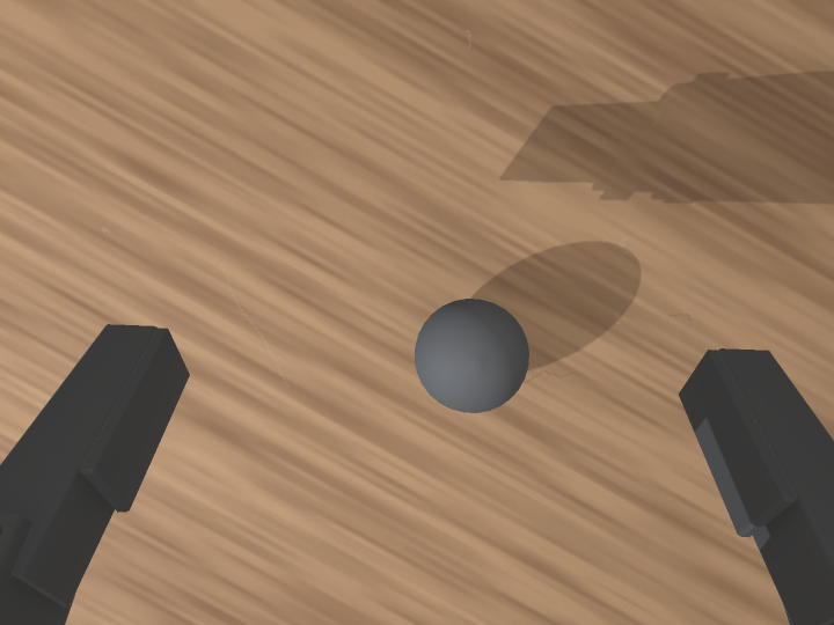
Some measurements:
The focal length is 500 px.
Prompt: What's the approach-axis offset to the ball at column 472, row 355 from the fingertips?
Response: 2.0 cm

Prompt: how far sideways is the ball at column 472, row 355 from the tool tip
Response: Right by 1.0 cm

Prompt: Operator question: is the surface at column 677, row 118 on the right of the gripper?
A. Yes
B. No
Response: A

